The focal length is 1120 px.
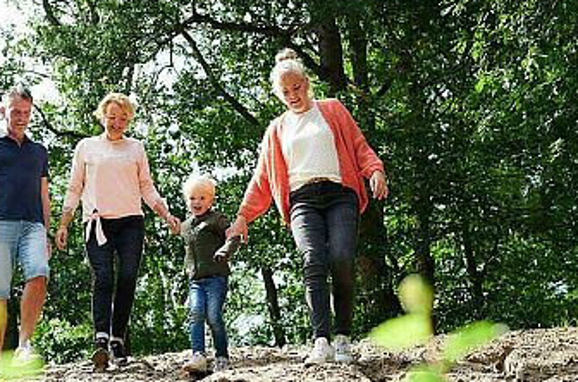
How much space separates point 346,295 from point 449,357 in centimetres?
582

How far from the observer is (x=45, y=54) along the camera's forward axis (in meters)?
18.2

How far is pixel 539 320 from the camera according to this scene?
19.6 m

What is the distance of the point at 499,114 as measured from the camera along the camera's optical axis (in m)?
15.2

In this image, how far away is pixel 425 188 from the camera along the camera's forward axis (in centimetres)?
1748

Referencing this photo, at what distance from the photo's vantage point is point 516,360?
25.5ft

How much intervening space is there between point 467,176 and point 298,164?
34.9 feet

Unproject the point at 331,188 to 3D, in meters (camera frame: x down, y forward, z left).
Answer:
(-0.02, 7.41, -0.27)

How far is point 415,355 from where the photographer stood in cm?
812

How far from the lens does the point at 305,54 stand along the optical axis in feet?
72.0

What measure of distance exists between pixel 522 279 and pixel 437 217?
467 centimetres

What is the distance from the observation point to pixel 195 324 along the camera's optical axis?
26.6 ft

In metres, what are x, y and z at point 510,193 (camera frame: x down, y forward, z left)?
(0.04, 17.94, -3.47)

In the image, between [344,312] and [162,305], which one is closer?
[344,312]

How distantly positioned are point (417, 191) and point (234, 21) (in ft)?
13.9

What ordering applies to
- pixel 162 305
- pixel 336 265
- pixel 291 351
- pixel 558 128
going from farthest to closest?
pixel 162 305 → pixel 558 128 → pixel 291 351 → pixel 336 265

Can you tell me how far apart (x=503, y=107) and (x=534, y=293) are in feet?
23.8

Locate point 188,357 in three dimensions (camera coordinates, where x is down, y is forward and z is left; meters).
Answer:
(1.36, 9.19, 0.83)

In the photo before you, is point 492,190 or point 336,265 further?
point 492,190

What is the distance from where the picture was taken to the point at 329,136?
7.38 metres

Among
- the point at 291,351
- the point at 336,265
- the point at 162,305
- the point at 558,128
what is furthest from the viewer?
the point at 162,305

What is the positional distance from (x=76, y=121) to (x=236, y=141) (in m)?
3.26
